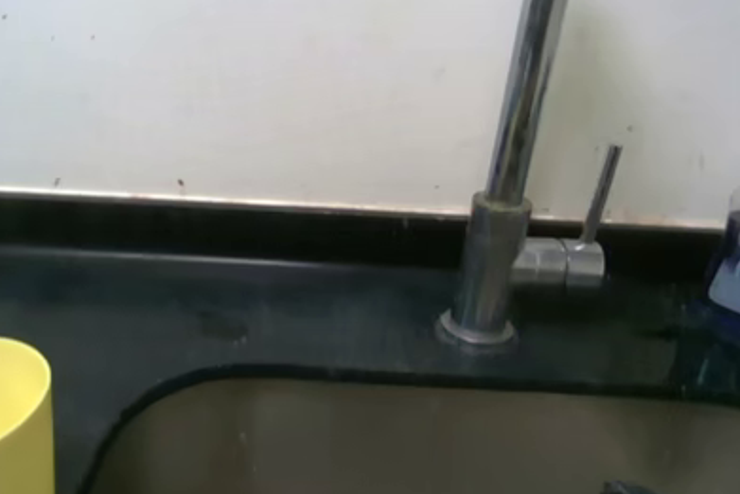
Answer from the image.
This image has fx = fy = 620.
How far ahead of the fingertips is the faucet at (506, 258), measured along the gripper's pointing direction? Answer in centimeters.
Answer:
25.9
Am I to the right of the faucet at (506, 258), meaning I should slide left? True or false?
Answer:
False.
